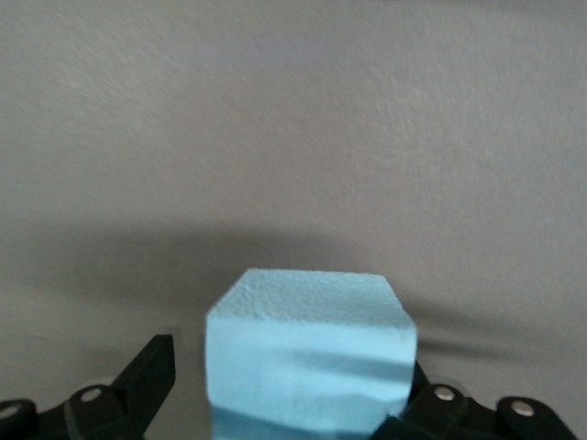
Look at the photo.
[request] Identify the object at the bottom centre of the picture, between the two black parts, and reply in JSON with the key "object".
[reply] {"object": "light blue block"}
[request] Depth of the surface at <168, 423> minus depth of the surface at <418, 28>?
[reply] It's 0.9 inches farther away.
[request] From where this photo was taken, how far away is the surface at <439, 195>?
[reply] 6.0 inches, roughly.
[request] I want to know how far the cube located at <309, 353> is from the camera.
[reply] It's about 4.0 inches away.
[request] I'd like the distance from the camera to the surface at <138, 16>.
[reply] Its depth is about 6.1 inches.
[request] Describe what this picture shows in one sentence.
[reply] A light blue block sits on a plain grey surface between the two black fingers of a gripper, with soft shadows around it.
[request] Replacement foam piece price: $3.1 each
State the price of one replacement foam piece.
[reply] $3.1 each
